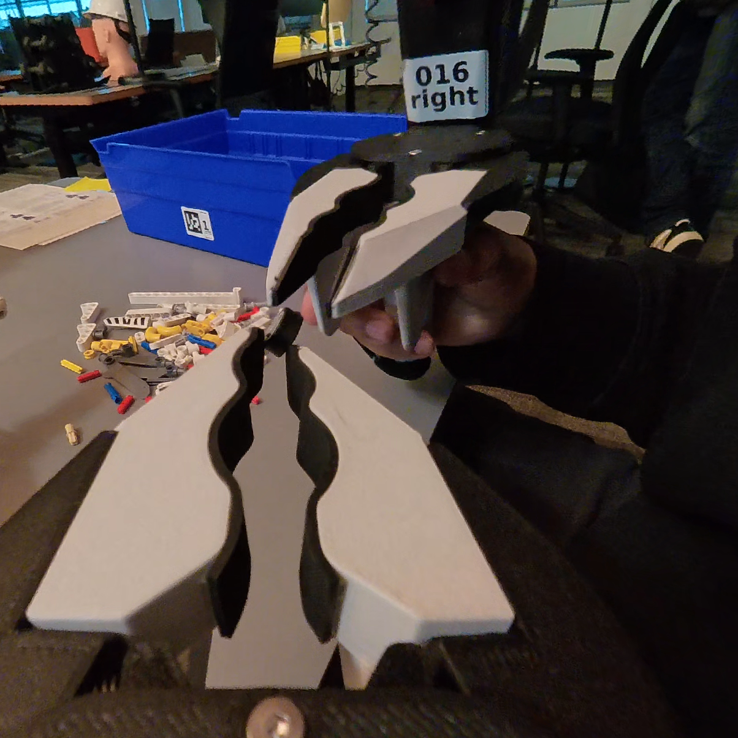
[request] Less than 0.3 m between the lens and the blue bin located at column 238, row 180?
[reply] Nope.
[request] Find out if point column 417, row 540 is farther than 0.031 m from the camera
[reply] Yep.
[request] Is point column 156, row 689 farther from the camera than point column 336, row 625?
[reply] Nope.
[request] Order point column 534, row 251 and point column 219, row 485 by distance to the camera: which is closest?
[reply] Pretty sure it's point column 219, row 485.
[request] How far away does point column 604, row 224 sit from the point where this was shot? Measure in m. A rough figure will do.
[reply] Looks like 2.26 m.
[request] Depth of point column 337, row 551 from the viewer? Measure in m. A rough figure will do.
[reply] The camera is 0.07 m from point column 337, row 551.
